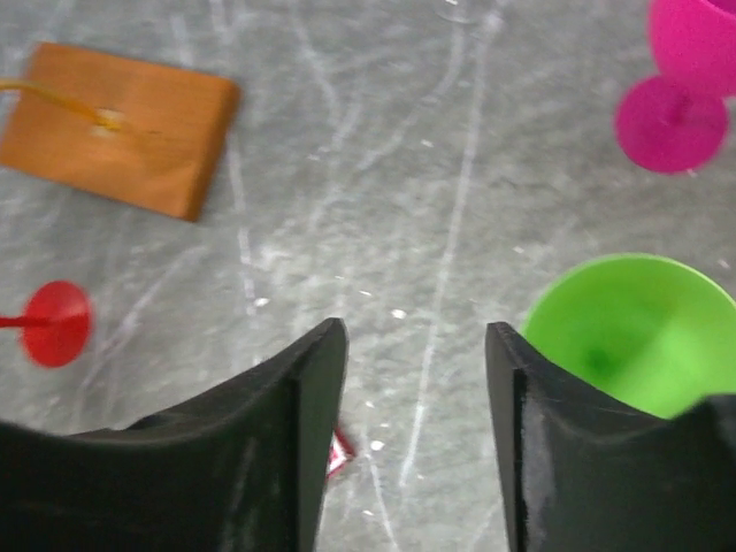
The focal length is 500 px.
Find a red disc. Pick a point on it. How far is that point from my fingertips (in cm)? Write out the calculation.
Where the fingertips would meet: pixel (415, 336), depth ≈ 14.9 cm
Red disc: pixel (54, 342), depth ≈ 41.9 cm
Forward = object depth - fingertip depth = 41.9 - 14.9 = 27.0 cm
Right of the fingertips ≈ -31.7 cm
Down from the fingertips ≈ 3.9 cm
Distance = √(forward² + right² + down²) = √(27.0² + (-31.7)² + 3.9²) = 41.8 cm
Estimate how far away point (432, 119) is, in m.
0.383
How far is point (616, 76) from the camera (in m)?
0.359
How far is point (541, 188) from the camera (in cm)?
35.8
